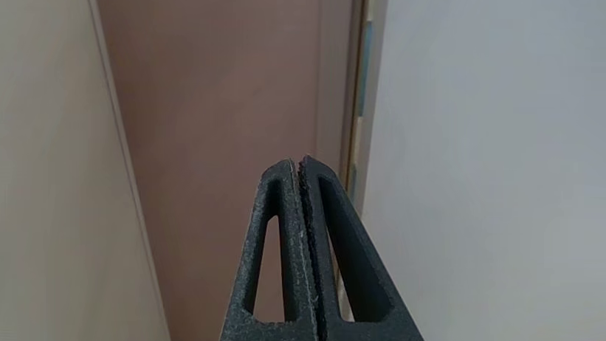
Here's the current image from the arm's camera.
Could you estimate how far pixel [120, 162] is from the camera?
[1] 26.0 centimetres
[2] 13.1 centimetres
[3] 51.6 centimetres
3
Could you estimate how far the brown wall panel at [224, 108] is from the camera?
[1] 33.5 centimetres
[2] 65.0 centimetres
2
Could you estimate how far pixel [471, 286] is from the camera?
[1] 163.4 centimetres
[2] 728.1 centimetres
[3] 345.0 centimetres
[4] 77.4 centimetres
4
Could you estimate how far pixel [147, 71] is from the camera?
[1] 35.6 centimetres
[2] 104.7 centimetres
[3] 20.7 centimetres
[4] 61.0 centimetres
4
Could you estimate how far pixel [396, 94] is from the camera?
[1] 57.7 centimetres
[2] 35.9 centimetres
1
